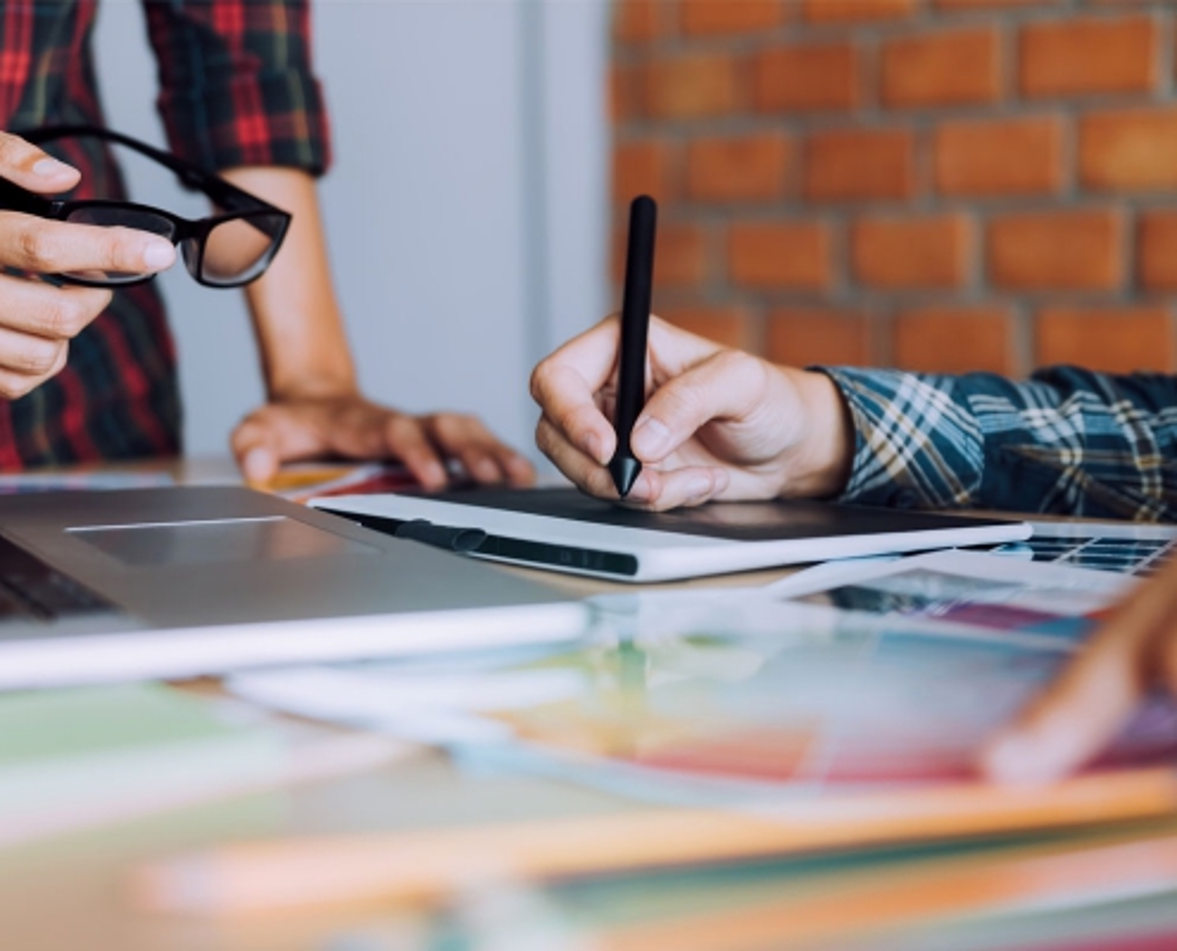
* **the shirt cuff near (909, 441) grip opening (mm):** 95
* **the black stylus pen width, estimated (mm):** 11
* **the black stylus pen depth estimate (mm):** 1051
